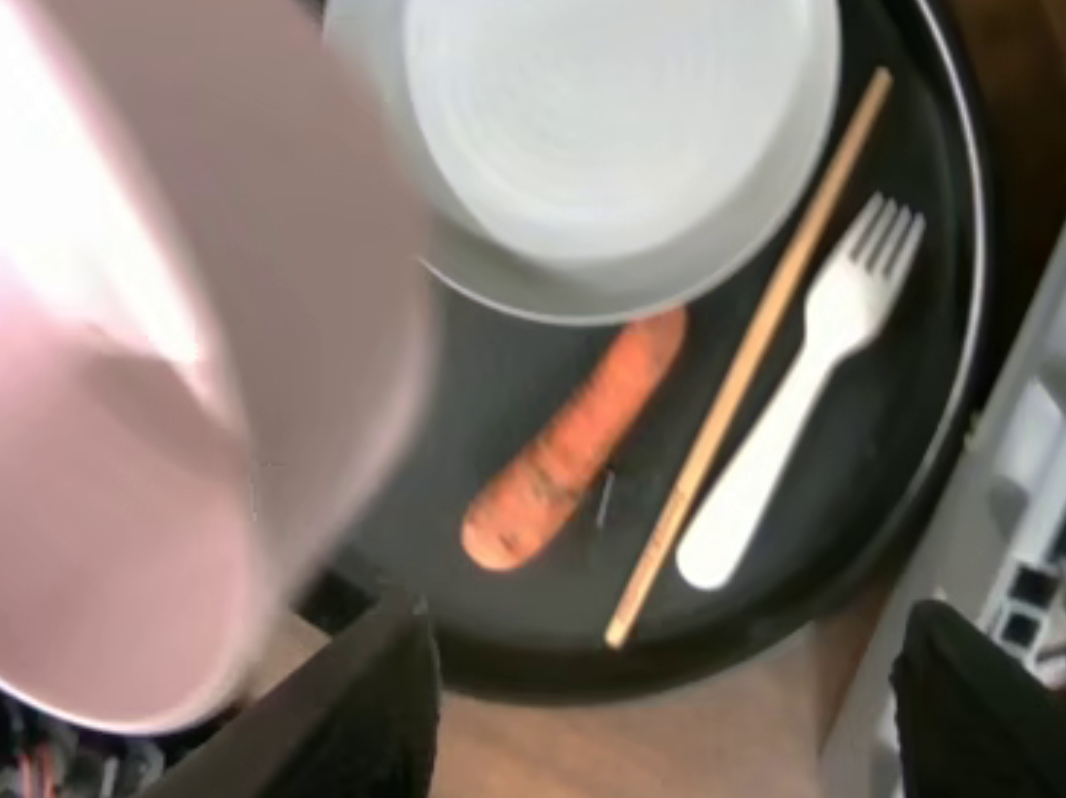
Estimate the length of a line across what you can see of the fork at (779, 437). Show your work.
Actual span ≈ 16.0 cm
Edge pixels: (703, 589), (898, 205)
Apparent span = √((898 − 703)² + (589 − 205)²) = 431 px
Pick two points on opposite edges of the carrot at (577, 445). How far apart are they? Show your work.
Actual span ≈ 11.9 cm
Edge pixels: (476, 561), (682, 327)
Apparent span = √((682 − 476)² + (561 − 327)²) = 312 px
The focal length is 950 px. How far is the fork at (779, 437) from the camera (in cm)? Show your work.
Distance = focal length × actual span / apparent span = 950 × 16.0 / 431 = 35.3 cm
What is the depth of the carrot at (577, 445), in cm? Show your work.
Distance = focal length × actual span / apparent span = 950 × 11.9 / 312 = 36.2 cm
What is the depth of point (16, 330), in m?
0.165
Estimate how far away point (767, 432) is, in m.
0.343
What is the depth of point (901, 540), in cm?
32.8
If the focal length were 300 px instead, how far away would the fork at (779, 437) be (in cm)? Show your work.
Distance = focal length × actual span / apparent span = 300 × 16.0 / 431 = 11.1 cm
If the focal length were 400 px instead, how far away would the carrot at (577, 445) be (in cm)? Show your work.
Distance = focal length × actual span / apparent span = 400 × 11.9 / 312 = 15.3 cm
